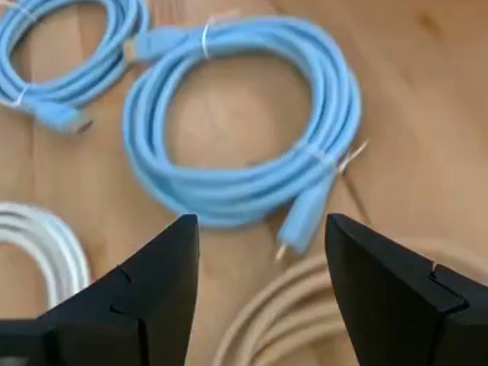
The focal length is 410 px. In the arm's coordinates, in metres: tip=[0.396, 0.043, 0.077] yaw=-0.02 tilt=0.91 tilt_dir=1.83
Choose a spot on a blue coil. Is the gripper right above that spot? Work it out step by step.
Blue coil: at (242, 132)
Spot straight below the gripper: (319, 295)
Offset right in the image ≈ -0.035 m
Offset up in the image ≈ 0.091 m
Image right, in the arm's axes = (cos(yaw), sin(yaw)) = (cos(-0.02), sin(-0.02)) = (1.000, -0.020)
Image up, in the arm's axes = (-sin(yaw), cos(yaw)) = (0.020, 1.000)
Move = offset right × image right + offset up × image up = -0.035 × (1.000, -0.020) + 0.091 × (0.020, 1.000) = (-0.033, 0.092) m
Goal = tip + move = (0.396, 0.043) + (-0.033, 0.092) = (0.363, 0.135) m
Distance to move = √((-0.033)² + 0.092²) = 0.098 m
Lined up (within 0.02 m)? 0.098 ≥ 0.02, so no
